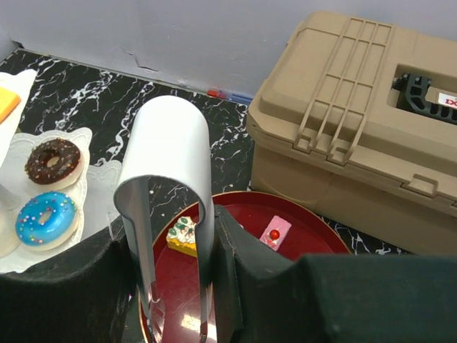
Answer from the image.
Q1. If the screen darkens row by row starting at the bottom, which of the chocolate donut located at (59, 148) or the pink pastry goes dark first?
A. the pink pastry
B. the chocolate donut
A1. A

Q2. To grab the chocolate donut located at (59, 148) from the side while staying clear of the pink pastry, approach from its left or right side, camera's view?
A. right
B. left
A2. B

Q3. Imagine arms parked at each side of the frame. Which arm, left or right, would need to stretch more to reach the chocolate donut located at (59, 148)?
A. left
B. right
A3. B

Q4. To guide a person at the camera from the blue donut located at (47, 214) to the pink pastry, do I say go right or left?
A. left
B. right
A4. B

